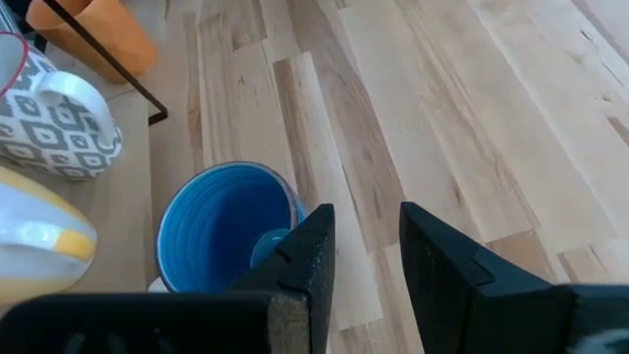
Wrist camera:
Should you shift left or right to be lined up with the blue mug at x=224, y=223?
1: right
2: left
2: left
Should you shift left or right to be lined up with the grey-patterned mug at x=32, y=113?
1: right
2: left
2: left
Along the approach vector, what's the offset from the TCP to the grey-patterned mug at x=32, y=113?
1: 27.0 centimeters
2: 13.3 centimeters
2: 13.3 centimeters
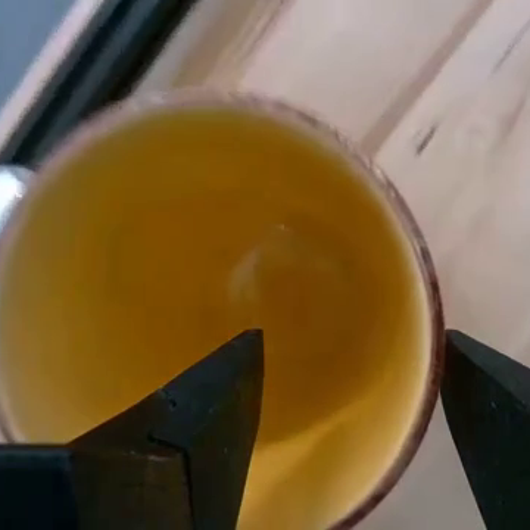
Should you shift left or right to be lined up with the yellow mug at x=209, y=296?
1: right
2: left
2: left
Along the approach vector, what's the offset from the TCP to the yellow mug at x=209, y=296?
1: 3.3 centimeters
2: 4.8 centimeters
2: 4.8 centimeters
